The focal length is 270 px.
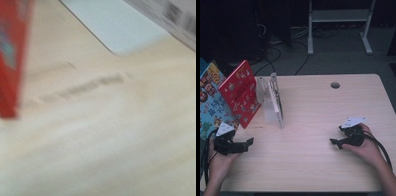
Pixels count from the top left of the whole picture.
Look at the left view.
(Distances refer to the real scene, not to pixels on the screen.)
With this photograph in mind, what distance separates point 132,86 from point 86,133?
0.053 metres

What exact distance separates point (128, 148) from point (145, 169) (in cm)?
1.7

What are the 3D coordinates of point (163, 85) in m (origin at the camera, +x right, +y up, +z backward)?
(0.049, 0.010, -0.203)

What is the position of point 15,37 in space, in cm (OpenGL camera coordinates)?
(-5.5, 4.0, -18.3)

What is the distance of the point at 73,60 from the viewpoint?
0.211 metres

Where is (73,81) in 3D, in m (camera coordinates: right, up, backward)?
(-0.018, 0.012, -0.198)

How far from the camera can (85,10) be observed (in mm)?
251

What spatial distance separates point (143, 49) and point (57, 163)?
12.1cm

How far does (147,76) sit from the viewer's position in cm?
20.7

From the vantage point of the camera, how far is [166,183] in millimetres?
155

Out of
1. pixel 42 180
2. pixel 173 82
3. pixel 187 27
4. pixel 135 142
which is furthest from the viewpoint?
pixel 187 27

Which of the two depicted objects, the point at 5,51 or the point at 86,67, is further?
the point at 86,67

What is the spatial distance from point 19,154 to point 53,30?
11.7cm

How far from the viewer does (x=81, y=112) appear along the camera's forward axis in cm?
18.2

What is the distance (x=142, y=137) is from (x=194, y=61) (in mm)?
89

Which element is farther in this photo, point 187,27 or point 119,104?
point 187,27

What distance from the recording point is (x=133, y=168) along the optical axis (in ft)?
0.524

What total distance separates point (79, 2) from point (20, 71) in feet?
0.344

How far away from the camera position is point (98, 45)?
8.82 inches

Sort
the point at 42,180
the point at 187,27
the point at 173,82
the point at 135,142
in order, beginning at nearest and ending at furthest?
1. the point at 42,180
2. the point at 135,142
3. the point at 173,82
4. the point at 187,27

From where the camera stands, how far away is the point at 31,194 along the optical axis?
0.145m

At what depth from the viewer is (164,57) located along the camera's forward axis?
22.2 cm

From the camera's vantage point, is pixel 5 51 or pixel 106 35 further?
pixel 106 35
